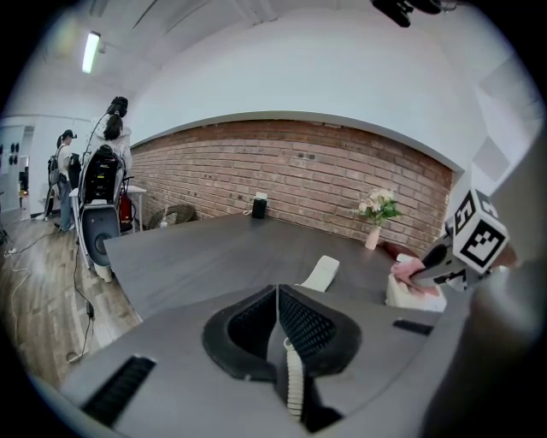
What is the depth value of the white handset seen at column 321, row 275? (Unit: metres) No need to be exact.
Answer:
0.27 metres
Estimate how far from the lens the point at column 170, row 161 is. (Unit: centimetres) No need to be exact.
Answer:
118 centimetres
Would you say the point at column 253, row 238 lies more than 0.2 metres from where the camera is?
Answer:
yes
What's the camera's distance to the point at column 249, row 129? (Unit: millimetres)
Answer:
853 millimetres
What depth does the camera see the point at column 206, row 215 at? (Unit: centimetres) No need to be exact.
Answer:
108 centimetres
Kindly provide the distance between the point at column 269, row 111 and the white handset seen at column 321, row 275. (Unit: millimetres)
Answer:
898 millimetres
